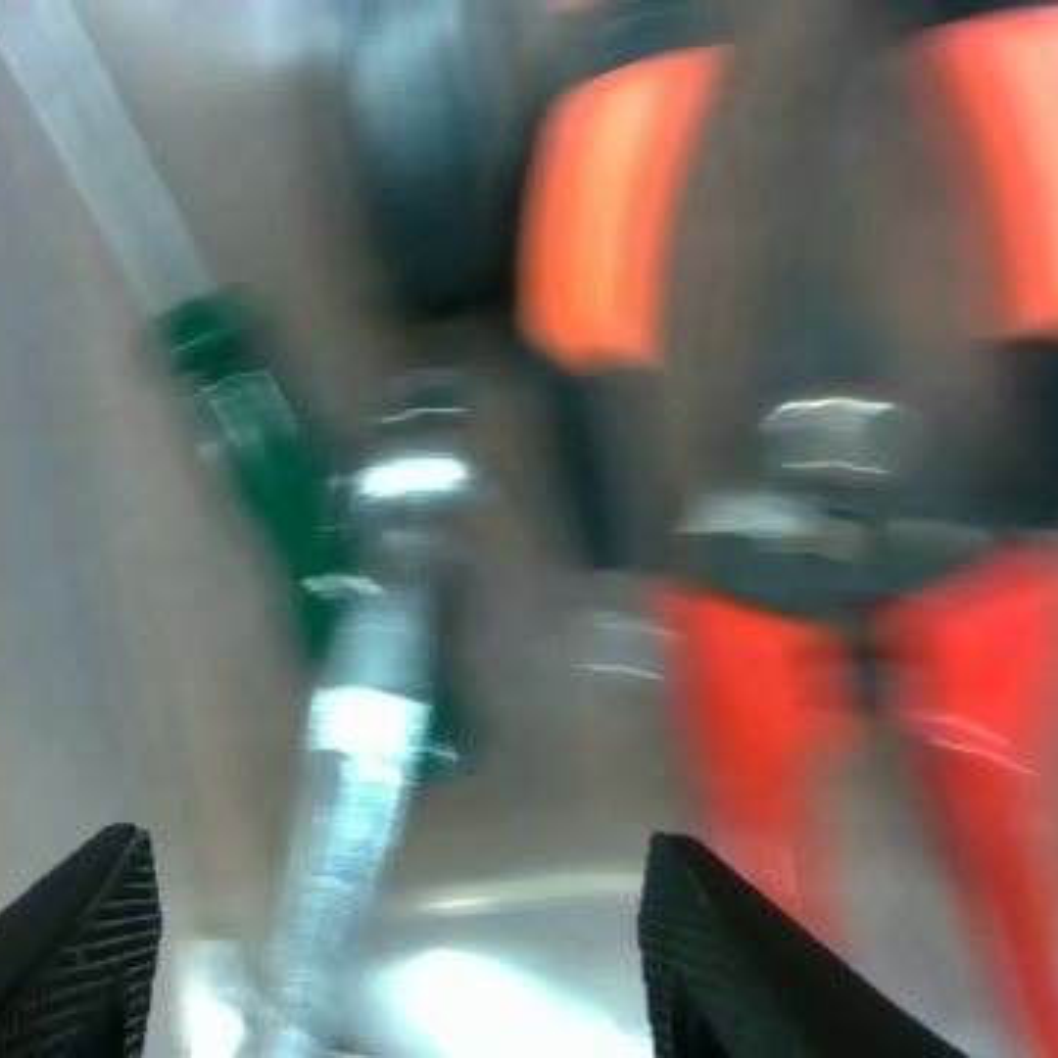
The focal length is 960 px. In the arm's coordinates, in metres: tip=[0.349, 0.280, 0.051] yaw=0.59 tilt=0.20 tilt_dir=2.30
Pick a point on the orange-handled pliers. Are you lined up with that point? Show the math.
Orange-handled pliers: pixel (880, 545)
Spot straight below the gripper: (408, 670)
Error right in the image ≈ 0.067 m
Error up in the image ≈ 0.023 m
Image right, in the arm's axes = (cos(yaw), sin(yaw)) = (cos(0.59), sin(0.59)) = (0.831, 0.556)
Image up, in the arm's axes = (-sin(yaw), cos(yaw)) = (-0.556, 0.831)
Move = error right × image right + error up × image up = 0.067 × (0.831, 0.556) + 0.023 × (-0.556, 0.831) = (0.043, 0.056) m
Target = tip + move = (0.349, 0.280) + (0.043, 0.056) = (0.392, 0.336) m
Distance to move = √(0.043² + 0.056²) = 0.071 m
Lined up (within 0.02 m)? 0.071 ≥ 0.02, so no
